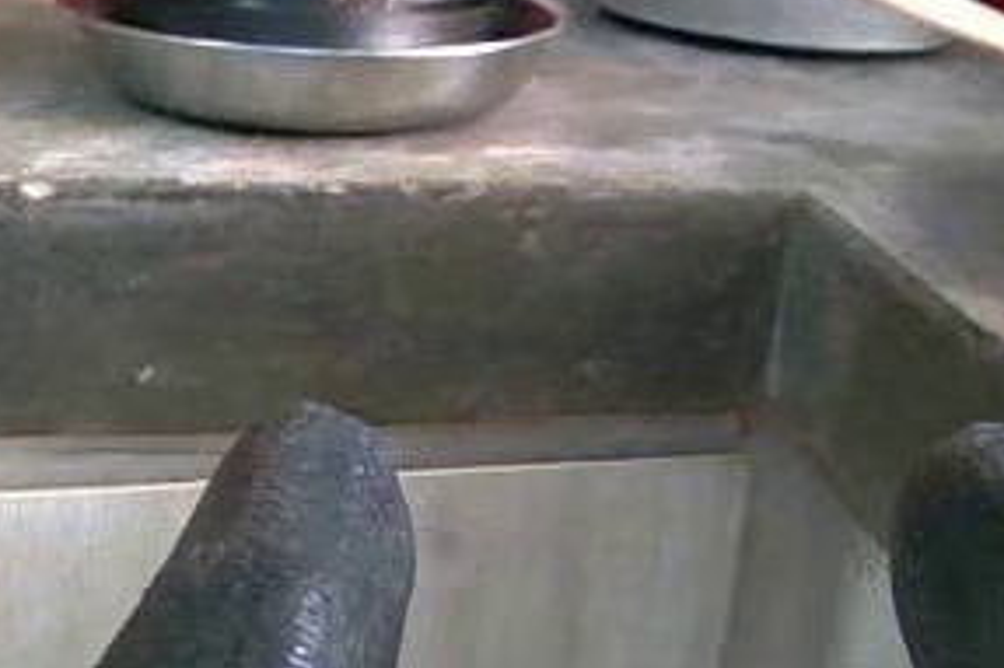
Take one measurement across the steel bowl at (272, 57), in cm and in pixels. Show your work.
Physical span ≈ 13.9 cm
Edge pixels: (94, 53), (535, 64)
Span in the image = √((535 − 94)² + (64 − 53)²) = 441 px
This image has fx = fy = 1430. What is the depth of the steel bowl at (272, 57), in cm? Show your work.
Depth = focal length × physical span ÷ span in the image = 1430 × 13.9 ÷ 441 = 45.1 cm
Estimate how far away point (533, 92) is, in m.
0.53
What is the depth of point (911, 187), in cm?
45.8
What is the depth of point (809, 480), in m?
0.45
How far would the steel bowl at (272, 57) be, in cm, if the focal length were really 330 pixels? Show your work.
Depth = focal length × physical span ÷ span in the image = 330 × 13.9 ÷ 441 = 10.4 cm
